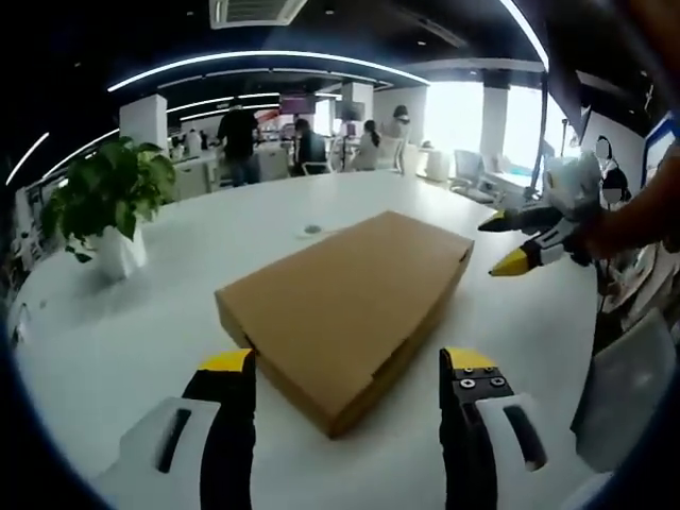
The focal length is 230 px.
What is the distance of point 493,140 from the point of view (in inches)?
143.89

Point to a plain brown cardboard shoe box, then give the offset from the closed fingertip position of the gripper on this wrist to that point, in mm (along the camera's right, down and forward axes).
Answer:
[345,303], offset (0, -9, 58)

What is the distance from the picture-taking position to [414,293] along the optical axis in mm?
195

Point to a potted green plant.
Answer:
(101, 207)

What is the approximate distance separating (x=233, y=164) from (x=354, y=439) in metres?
2.823

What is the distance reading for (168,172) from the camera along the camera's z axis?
1.206 ft

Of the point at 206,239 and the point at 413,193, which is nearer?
the point at 206,239

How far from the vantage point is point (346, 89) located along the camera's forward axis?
5.197 m

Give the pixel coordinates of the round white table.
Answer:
[128,319]

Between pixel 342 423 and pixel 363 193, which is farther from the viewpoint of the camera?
pixel 363 193

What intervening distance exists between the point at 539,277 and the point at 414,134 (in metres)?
5.616

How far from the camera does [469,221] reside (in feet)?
1.981

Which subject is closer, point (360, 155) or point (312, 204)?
point (312, 204)

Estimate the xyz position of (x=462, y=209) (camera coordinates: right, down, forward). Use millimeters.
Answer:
(393, -149, 692)

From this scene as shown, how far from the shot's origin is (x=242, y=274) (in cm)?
35.5

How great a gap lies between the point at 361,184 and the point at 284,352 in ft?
2.793

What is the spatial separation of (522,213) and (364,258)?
239 millimetres

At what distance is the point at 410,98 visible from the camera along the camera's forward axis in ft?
15.982

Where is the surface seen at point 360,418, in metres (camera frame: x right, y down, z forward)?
(0.012, 0.155, 0.169)

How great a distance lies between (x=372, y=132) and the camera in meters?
2.862
